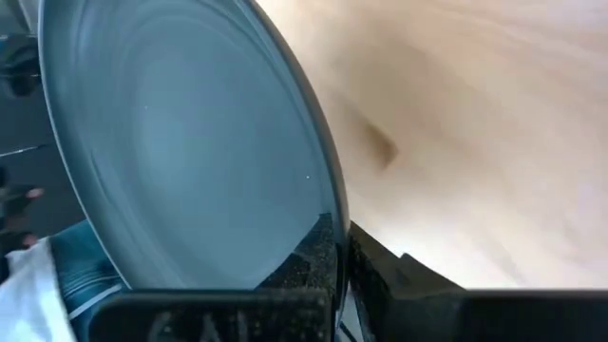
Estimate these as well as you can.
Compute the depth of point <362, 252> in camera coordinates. The camera is 77 millimeters from point <362, 252>.
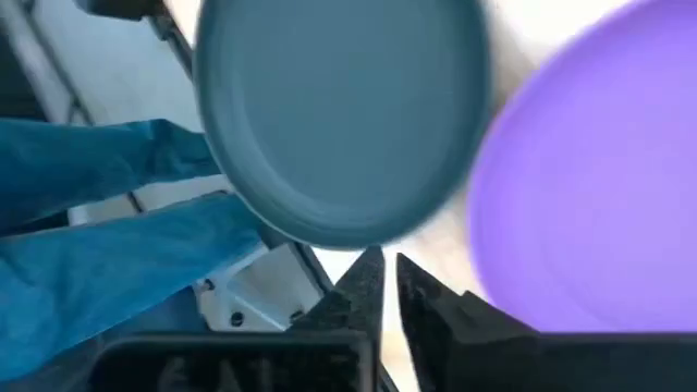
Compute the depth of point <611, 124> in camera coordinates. The camera is 156 millimeters from point <611, 124>.
